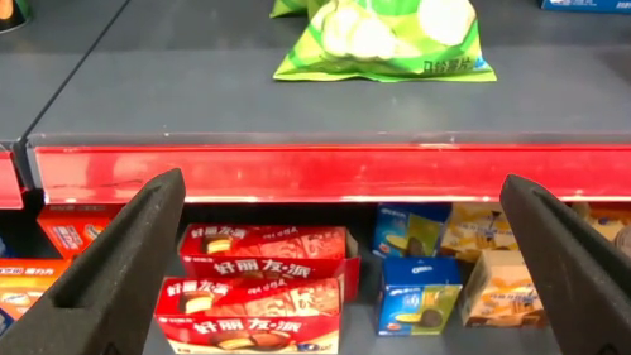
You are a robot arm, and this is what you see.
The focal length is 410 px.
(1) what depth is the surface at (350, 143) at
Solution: The surface at (350, 143) sits about 29.3 centimeters away.
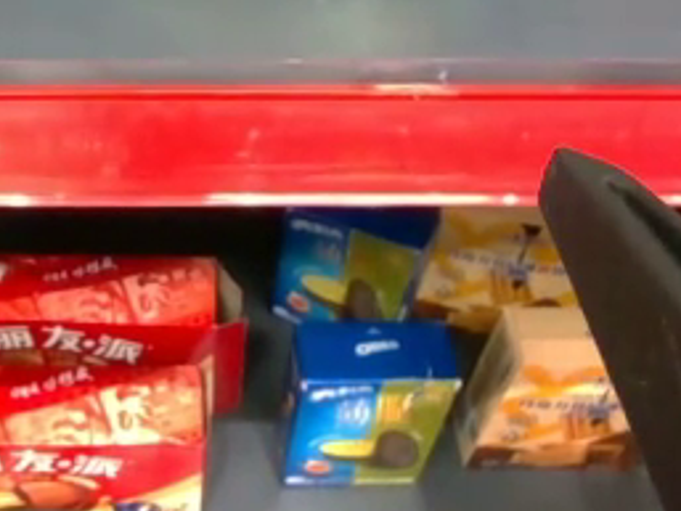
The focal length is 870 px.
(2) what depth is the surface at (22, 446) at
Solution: The surface at (22, 446) sits about 48.8 centimeters away.
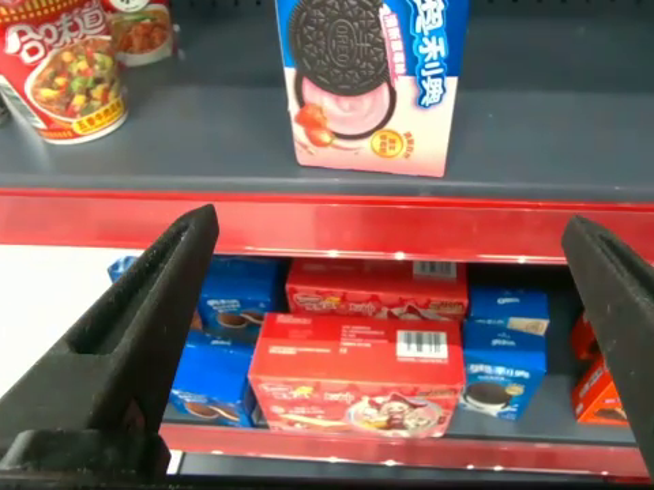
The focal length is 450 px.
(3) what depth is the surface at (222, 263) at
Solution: The surface at (222, 263) sits about 56.8 centimeters away.
